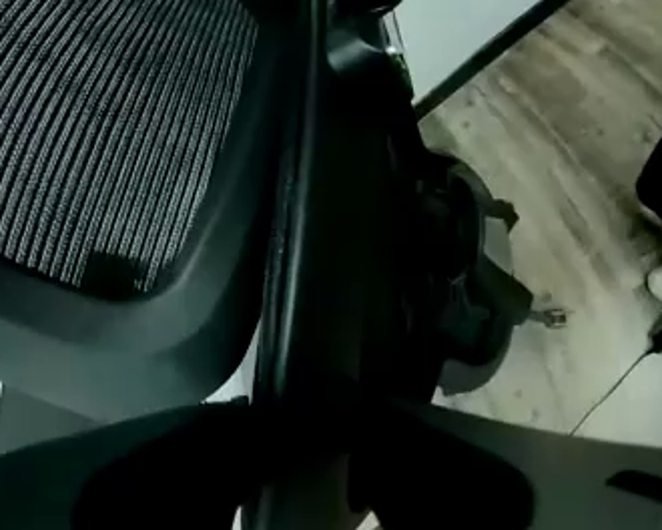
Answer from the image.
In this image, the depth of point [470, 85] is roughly 1061 millimeters.
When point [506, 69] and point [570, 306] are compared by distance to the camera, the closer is point [570, 306].
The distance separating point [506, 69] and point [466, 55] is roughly 167 millimeters.
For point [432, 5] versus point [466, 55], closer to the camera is point [432, 5].
